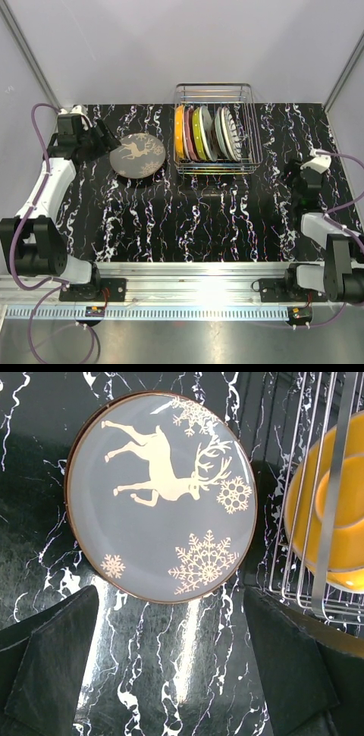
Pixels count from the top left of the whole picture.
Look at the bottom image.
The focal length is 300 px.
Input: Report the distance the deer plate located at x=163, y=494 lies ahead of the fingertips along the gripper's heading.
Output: 6.8in along the approach axis.
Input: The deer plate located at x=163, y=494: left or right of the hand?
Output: Left, judging by the image.
